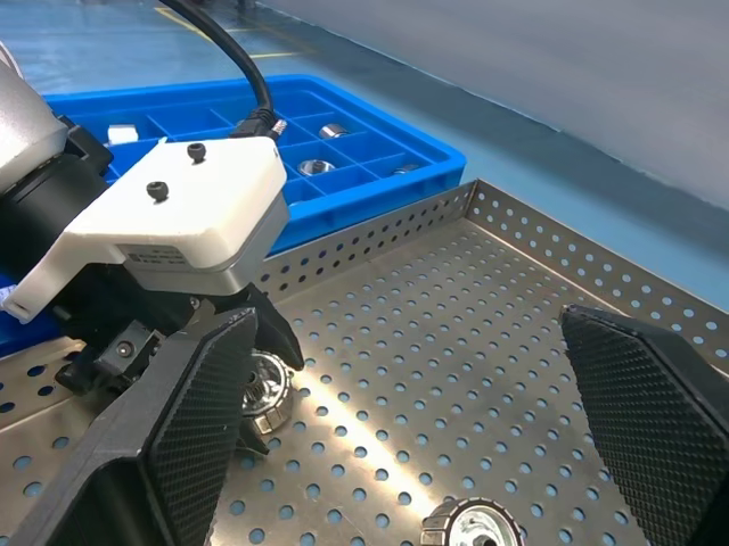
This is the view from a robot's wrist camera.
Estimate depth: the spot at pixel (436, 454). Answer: 239 millimetres
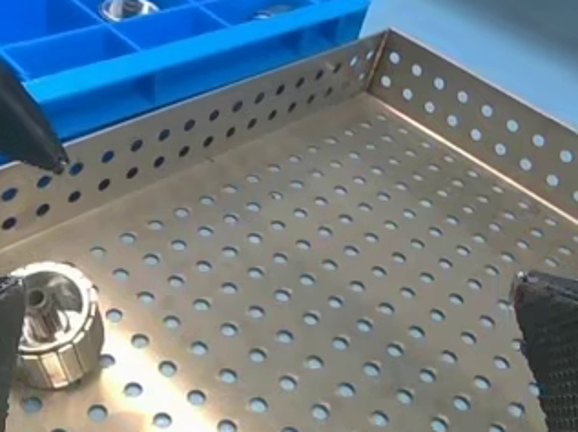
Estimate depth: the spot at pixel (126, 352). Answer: 258 millimetres
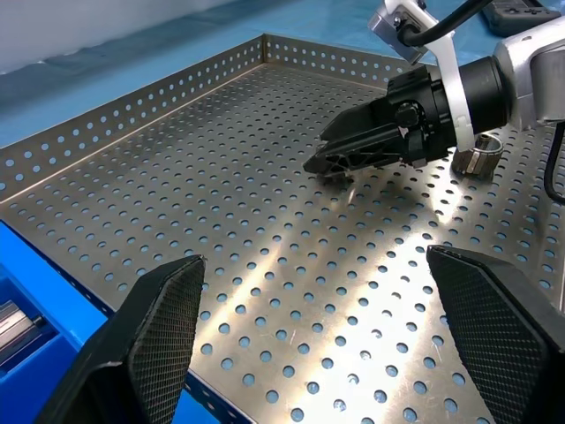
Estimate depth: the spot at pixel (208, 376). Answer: 181 millimetres
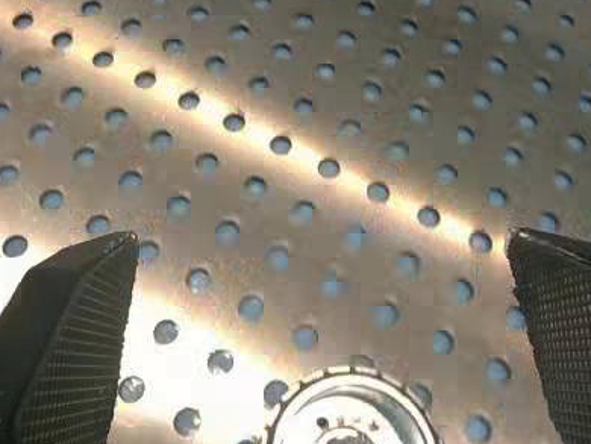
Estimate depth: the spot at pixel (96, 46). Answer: 235 millimetres
